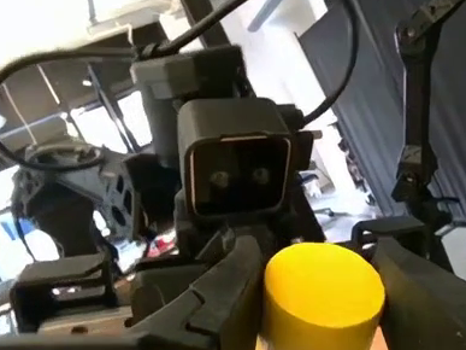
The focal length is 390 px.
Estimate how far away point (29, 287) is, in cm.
14.8
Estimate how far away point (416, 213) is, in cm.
77.2
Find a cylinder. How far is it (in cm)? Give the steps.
Position in the image: (323, 321)
Endpoints: (263, 320), (373, 334)
Span in pixels = √((373 − 263)² + (334 − 320)²) = 111 px
True span ≈ 2.6 cm
Distance from the camera = focal length × true span ÷ span in pixels = 390 × 2.6 ÷ 111 = 9.1 cm
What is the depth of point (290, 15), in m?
3.286
